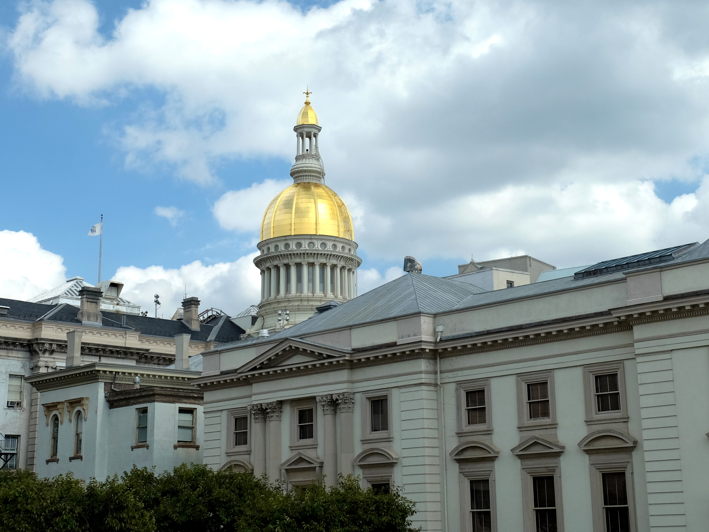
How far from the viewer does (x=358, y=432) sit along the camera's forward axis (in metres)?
43.5

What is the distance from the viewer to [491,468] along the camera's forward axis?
130 feet

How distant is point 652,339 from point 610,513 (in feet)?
20.8

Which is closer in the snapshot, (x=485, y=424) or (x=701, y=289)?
(x=701, y=289)

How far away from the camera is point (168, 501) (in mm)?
41480

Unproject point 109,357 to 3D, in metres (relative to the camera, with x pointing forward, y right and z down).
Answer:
(69.09, -16.09, 6.00)

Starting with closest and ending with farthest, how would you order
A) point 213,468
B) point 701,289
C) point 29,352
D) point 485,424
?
point 701,289 → point 485,424 → point 213,468 → point 29,352

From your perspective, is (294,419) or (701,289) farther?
(294,419)

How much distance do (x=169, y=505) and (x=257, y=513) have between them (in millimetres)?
4947

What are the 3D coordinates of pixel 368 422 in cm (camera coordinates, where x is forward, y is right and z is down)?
(4332, 58, 649)

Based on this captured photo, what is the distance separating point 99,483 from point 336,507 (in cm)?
1175

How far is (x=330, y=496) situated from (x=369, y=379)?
770 centimetres

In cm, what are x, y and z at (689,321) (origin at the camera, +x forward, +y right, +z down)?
(3438, 1106, 184)

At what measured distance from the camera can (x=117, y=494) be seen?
38739 millimetres

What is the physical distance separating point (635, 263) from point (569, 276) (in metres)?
6.48

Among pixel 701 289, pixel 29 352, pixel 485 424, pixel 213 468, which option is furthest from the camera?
pixel 29 352

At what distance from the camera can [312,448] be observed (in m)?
44.9

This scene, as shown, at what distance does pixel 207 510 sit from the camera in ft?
135

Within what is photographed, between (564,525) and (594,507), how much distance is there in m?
1.45

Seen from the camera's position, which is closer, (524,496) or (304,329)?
(524,496)

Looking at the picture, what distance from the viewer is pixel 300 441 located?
45.5 meters

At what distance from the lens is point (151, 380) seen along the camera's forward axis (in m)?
56.8

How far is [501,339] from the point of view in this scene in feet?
131
